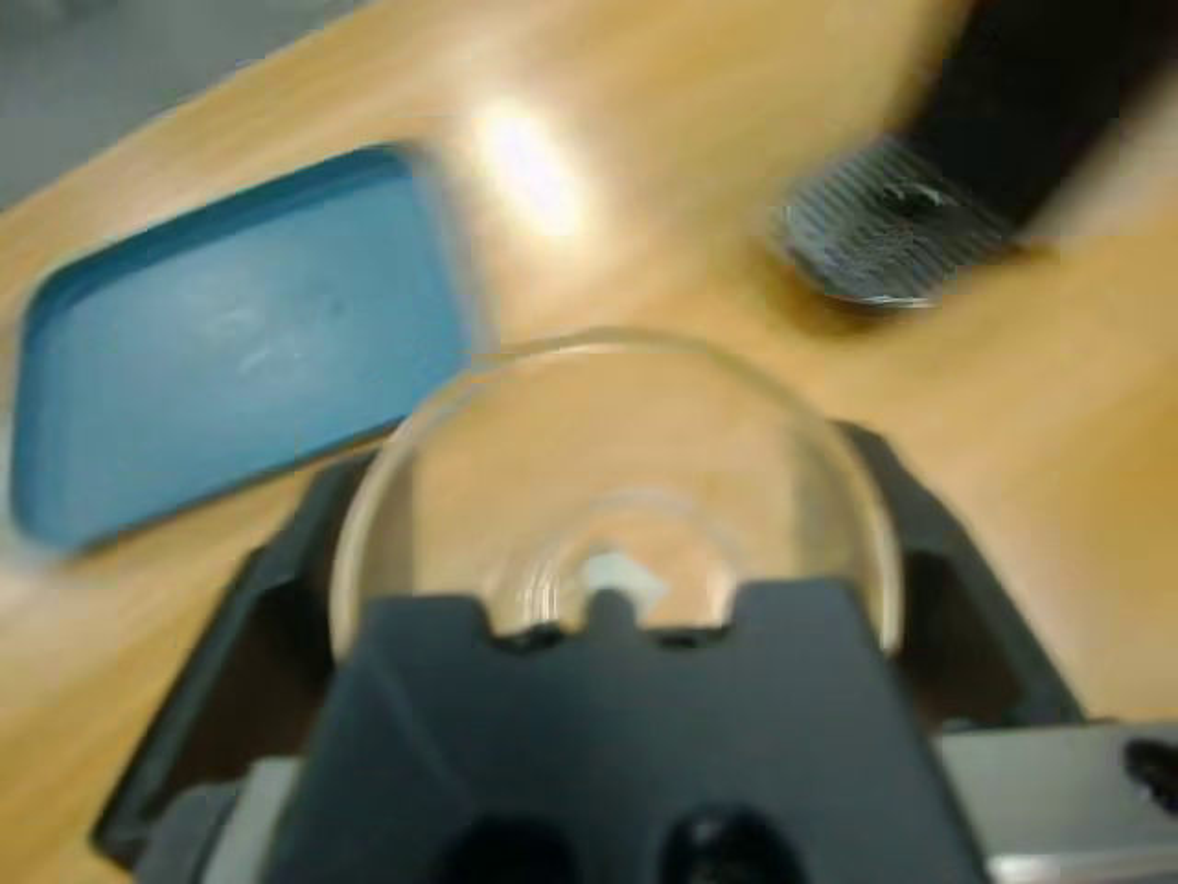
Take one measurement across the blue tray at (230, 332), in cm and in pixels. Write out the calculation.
True size ≈ 23.9 cm
Edges: (14, 430), (455, 253)
Apparent size = sqrt((455 - 14)^2 + (430 - 253)^2) = 475 px
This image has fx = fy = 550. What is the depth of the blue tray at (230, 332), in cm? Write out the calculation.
Depth = focal length * true size / apparent size = 550 * 23.9 / 475 = 27.7 cm
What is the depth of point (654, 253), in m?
0.269
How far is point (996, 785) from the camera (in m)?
0.047
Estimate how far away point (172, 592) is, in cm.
23.5
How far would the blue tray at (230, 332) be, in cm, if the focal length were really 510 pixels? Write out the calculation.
Depth = focal length * true size / apparent size = 510 * 23.9 / 475 = 25.7 cm
